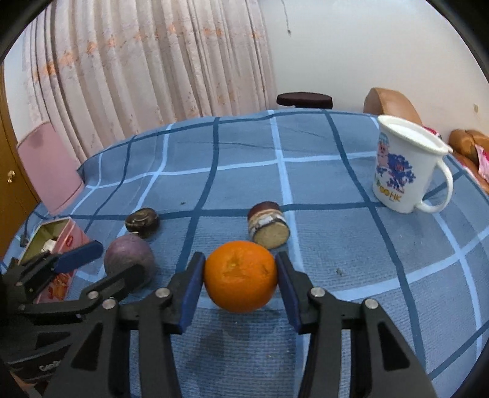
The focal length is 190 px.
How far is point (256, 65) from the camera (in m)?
1.648
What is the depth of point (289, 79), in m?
1.911
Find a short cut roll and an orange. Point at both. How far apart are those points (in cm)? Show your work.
Short cut roll: at (269, 228), depth ≈ 15.0 cm
Orange: at (241, 275), depth ≈ 9.6 cm
Difference in the image plane ≈ 3.1 cm
Depth difference = 15.0 - 9.6 = 5.4 cm
Distance = √(difference in the image plane² + depth difference²) = √(3.1² + 5.4²) = 6.2 cm
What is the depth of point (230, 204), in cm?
22.2
